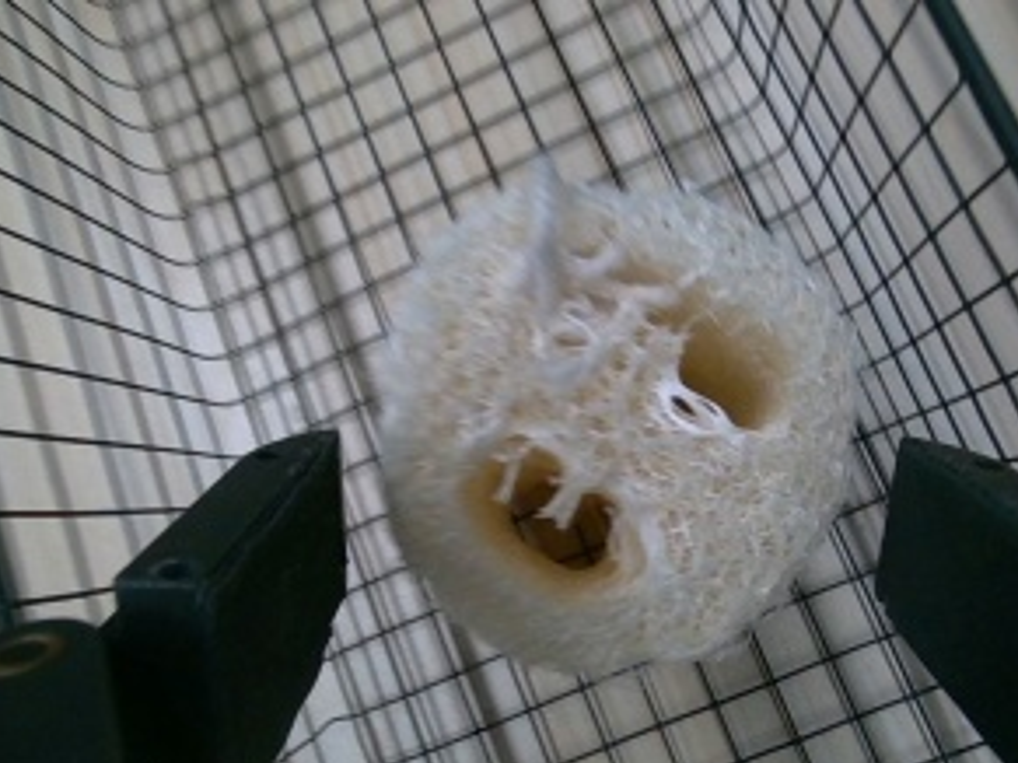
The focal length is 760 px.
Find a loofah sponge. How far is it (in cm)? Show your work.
Pixel: (613, 369)
Edges: (559, 665), (658, 192)
Span in pixels = √((658 - 559)² + (665 - 192)²) = 483 px
Real span ≈ 5.9 cm
Depth = focal length × real span / span in pixels = 760 × 5.9 / 483 = 9.3 cm
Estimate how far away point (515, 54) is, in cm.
18.5
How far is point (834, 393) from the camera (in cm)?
9.1
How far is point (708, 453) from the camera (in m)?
0.092
